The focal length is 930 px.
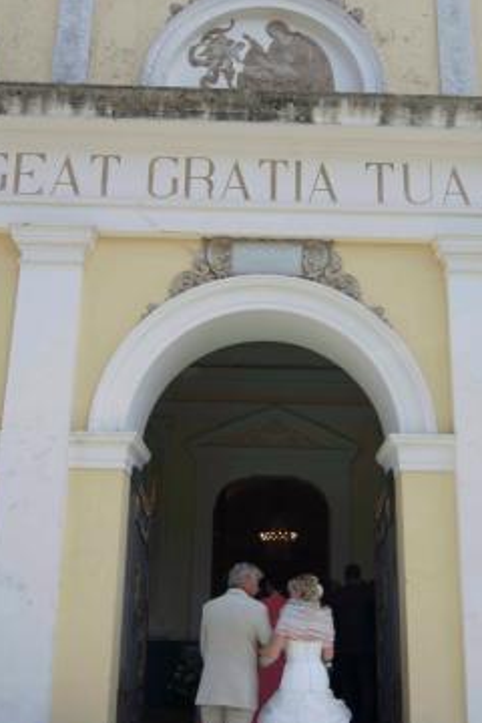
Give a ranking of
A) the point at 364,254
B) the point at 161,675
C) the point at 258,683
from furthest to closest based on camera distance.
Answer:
the point at 161,675 > the point at 364,254 > the point at 258,683

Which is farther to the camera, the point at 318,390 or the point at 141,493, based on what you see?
the point at 318,390

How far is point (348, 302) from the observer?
23.2 feet

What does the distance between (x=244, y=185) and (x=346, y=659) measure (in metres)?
4.61

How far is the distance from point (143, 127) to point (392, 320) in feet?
8.10

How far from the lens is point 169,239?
731cm

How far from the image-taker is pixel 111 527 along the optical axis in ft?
21.6

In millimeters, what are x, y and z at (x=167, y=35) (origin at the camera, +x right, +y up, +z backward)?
(-630, 2831, -8192)

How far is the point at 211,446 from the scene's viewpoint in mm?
11299

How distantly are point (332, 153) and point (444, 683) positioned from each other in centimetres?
411

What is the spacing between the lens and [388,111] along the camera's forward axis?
734 cm

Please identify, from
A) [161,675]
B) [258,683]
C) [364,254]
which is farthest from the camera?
[161,675]

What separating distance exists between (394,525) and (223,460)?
4604 millimetres

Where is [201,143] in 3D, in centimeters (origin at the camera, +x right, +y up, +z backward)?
(-31, 173, -746)

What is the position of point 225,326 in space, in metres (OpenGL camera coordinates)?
(-0.12, 0.28, -7.36)

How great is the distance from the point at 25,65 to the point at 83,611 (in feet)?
15.3

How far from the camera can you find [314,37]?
8.43 meters

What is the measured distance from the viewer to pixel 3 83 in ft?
24.2

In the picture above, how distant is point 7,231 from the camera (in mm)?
7282

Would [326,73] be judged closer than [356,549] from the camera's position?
Yes

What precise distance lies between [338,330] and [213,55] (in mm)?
2921

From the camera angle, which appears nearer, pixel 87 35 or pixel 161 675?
pixel 87 35

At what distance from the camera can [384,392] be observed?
277 inches
